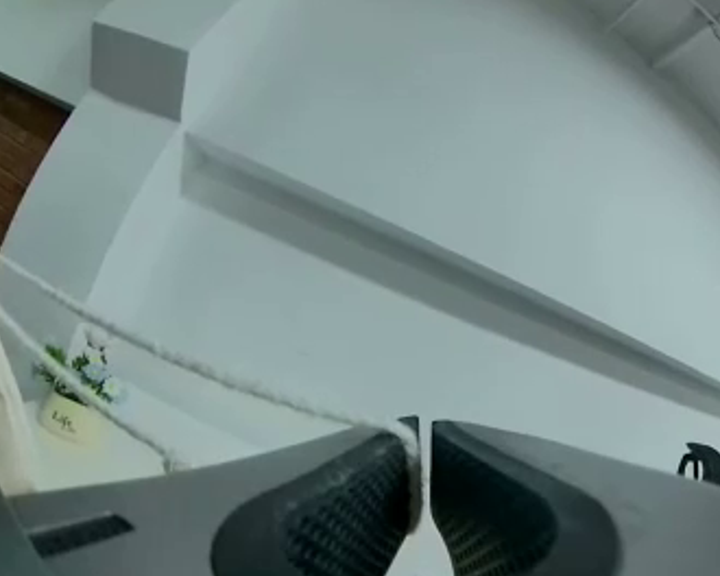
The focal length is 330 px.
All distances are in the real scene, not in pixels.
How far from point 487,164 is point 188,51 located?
947 millimetres

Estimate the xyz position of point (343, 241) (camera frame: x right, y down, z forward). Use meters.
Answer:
(-0.055, -0.152, 1.078)

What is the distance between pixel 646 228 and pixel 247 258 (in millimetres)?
1561

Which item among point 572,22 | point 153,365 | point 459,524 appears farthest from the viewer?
point 572,22

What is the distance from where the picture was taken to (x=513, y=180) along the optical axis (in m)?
1.00

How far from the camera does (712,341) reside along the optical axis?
1.06m

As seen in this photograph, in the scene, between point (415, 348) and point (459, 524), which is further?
point (415, 348)

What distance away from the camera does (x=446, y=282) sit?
110.4cm

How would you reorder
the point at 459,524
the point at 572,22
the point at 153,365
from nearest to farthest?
the point at 459,524
the point at 153,365
the point at 572,22

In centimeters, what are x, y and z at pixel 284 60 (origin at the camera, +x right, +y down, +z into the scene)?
(-27.3, -73.4, 94.6)

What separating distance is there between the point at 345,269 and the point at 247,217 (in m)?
0.36

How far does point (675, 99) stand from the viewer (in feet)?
3.79

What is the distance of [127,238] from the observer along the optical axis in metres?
0.86

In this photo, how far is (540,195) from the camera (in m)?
1.00

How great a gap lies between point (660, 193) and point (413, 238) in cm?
121.7

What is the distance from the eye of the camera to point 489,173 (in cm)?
98.8

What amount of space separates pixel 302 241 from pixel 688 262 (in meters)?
1.69

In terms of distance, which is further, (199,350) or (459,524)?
(199,350)

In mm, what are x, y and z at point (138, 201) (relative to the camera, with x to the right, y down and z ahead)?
(-620, -222, 842)

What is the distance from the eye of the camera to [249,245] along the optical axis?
104.6 cm

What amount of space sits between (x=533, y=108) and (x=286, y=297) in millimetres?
1131

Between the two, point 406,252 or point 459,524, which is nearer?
point 459,524

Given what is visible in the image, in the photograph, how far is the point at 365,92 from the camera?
3.165 feet
